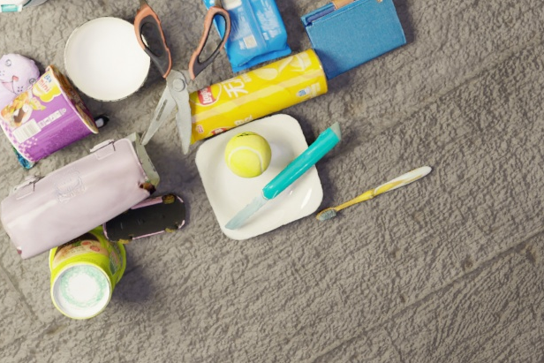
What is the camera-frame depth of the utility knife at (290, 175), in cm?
116.9
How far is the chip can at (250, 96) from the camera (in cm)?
115.2
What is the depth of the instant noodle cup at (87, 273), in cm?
113.0
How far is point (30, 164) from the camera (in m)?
1.14
